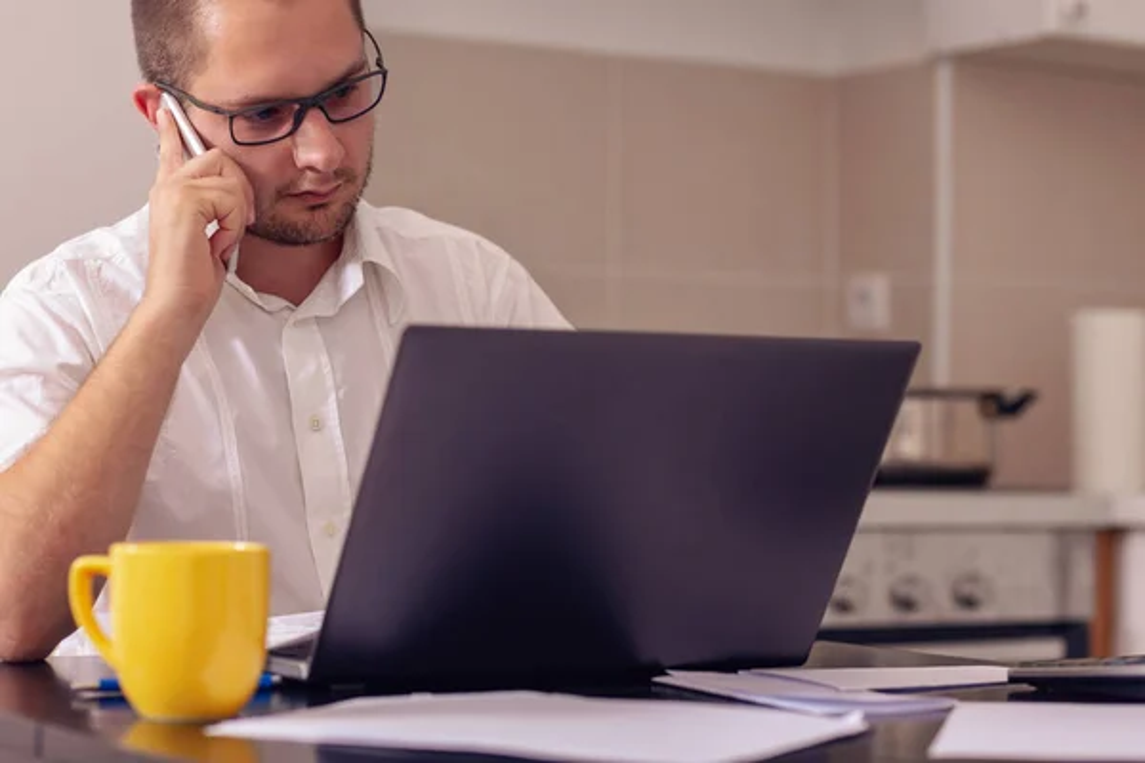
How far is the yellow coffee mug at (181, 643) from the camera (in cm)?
207.6
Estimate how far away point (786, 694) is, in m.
2.247
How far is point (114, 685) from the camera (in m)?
2.288
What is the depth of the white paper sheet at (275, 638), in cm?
243.8
